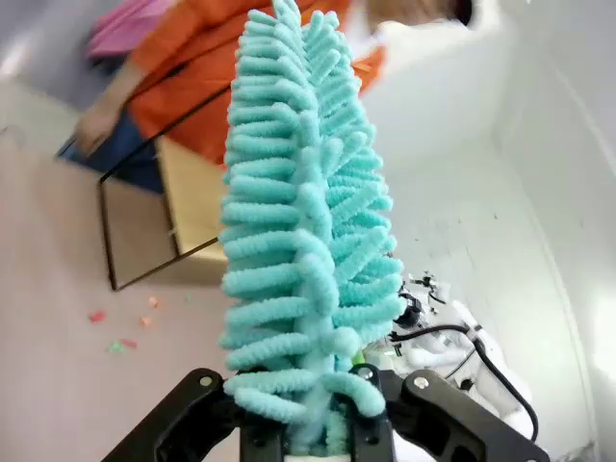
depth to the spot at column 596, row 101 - 1.71 m
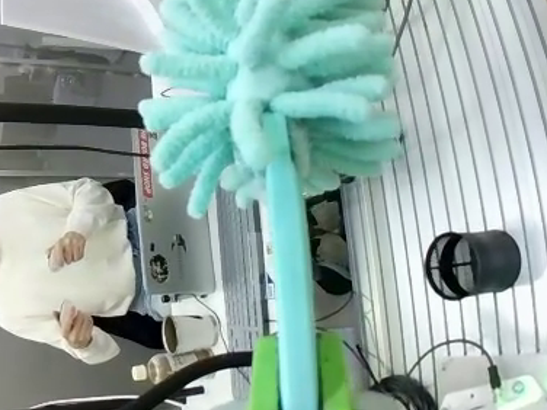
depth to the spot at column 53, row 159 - 2.45 m
